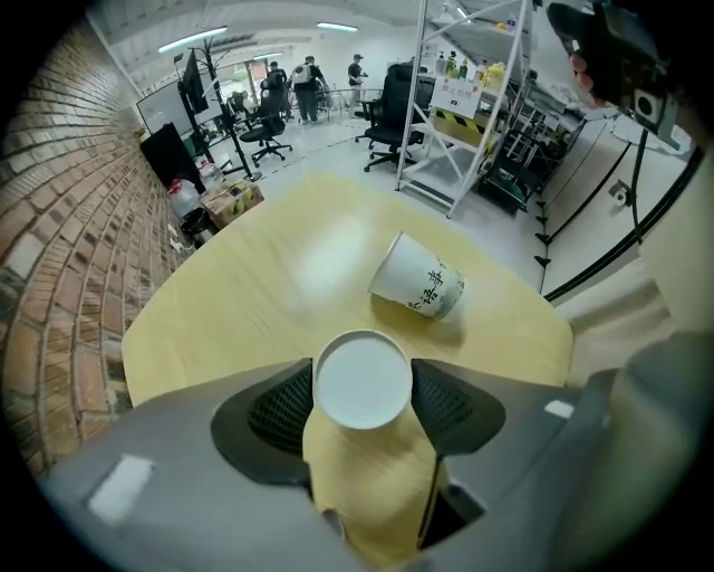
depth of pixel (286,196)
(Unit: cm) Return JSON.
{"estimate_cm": 29.9}
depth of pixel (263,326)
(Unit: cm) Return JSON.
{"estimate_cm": 18.0}
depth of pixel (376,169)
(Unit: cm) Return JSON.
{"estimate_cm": 173.6}
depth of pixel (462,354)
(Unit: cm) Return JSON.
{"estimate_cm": 16.4}
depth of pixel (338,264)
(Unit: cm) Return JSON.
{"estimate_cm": 22.1}
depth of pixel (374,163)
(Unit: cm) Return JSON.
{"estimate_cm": 167.1}
